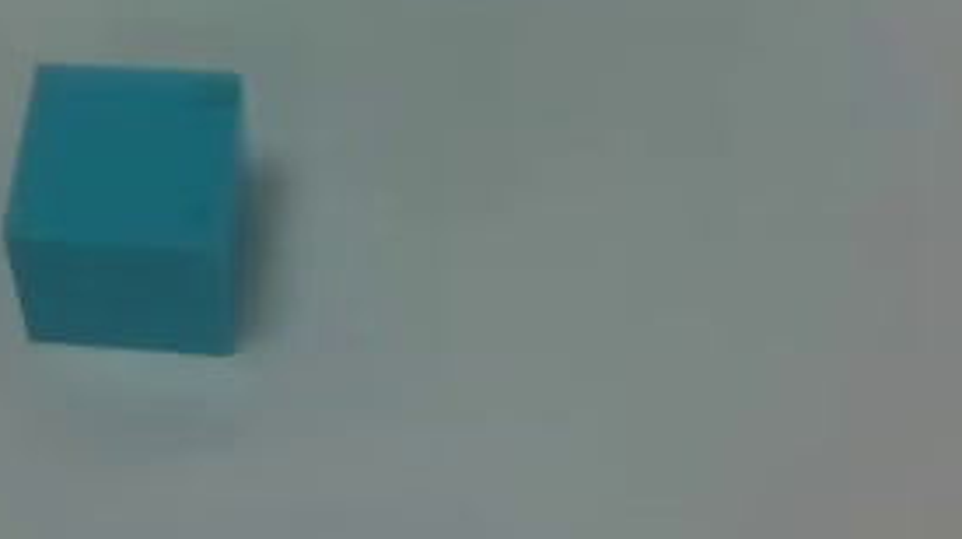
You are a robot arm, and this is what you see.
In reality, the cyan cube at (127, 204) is 4.2 cm wide.
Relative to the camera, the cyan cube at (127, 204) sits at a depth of 38.5 cm.
